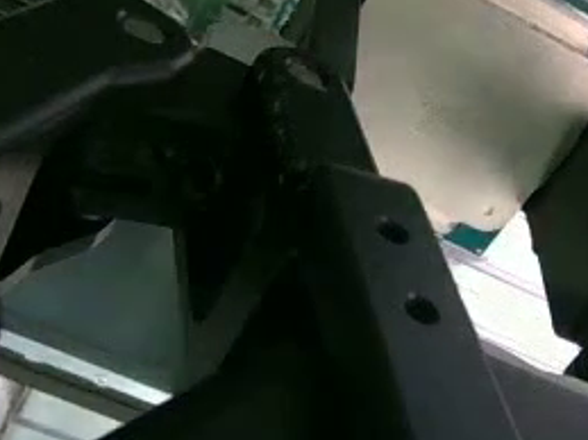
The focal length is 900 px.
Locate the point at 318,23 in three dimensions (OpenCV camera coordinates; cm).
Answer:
(0.4, -2.9, 12.9)

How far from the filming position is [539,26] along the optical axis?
134 mm

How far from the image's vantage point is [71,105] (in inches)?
3.61

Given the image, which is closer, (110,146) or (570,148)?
(110,146)

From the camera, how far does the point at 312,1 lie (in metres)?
0.135

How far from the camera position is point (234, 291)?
0.100 m

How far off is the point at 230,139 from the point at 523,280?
0.397 m

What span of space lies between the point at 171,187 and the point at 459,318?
0.043 meters

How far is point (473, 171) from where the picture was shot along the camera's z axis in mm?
150

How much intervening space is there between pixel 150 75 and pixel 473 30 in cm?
5.6

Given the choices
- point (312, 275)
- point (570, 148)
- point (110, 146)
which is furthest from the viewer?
point (570, 148)

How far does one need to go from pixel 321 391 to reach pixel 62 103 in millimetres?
38

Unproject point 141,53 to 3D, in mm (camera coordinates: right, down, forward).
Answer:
(-17, -19, 102)

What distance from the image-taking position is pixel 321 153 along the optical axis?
0.315 ft

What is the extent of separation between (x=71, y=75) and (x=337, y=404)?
0.144ft

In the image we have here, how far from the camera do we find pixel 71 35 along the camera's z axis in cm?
9.9

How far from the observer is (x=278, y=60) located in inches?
4.40

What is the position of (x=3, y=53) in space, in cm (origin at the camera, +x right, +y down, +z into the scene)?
(-2.9, -1.7, 9.2)

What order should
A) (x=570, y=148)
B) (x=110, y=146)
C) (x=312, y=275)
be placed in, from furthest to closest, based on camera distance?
(x=570, y=148)
(x=110, y=146)
(x=312, y=275)

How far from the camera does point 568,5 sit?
0.435ft

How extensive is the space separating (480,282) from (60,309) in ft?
0.717
